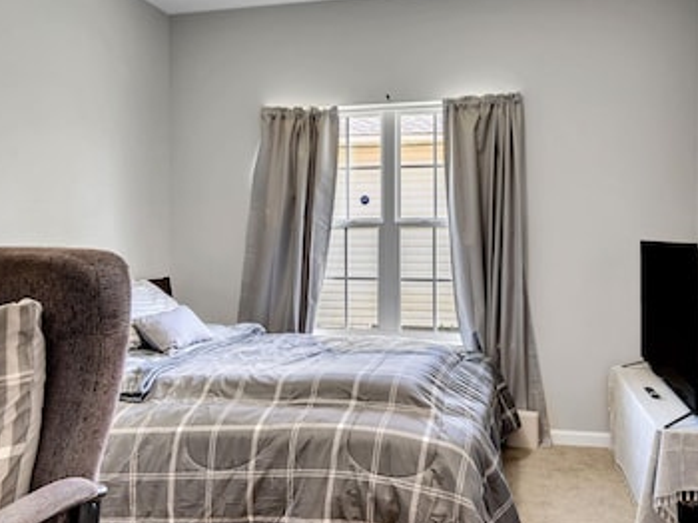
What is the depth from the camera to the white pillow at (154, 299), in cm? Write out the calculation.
Edge pixels: (130, 304), (178, 304)
Actual size across the line of sight ≈ 27.2 cm
Size in the image = 178 - 130 = 48 px
Focal length ≈ 560 px
Distance = focal length · actual size / size in the image = 560 · 27.2 / 48 = 317.3 cm
